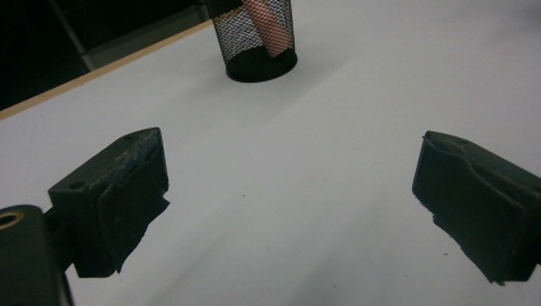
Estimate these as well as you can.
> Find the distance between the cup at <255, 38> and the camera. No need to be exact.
roughly 0.27 m
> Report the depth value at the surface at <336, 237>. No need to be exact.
roughly 0.15 m
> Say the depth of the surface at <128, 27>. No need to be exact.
roughly 1.58 m
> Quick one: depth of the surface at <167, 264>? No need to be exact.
roughly 0.15 m
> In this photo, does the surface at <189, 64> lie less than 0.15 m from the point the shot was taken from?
nope
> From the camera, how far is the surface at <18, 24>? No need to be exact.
roughly 1.21 m
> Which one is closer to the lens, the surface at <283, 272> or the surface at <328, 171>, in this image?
the surface at <283, 272>
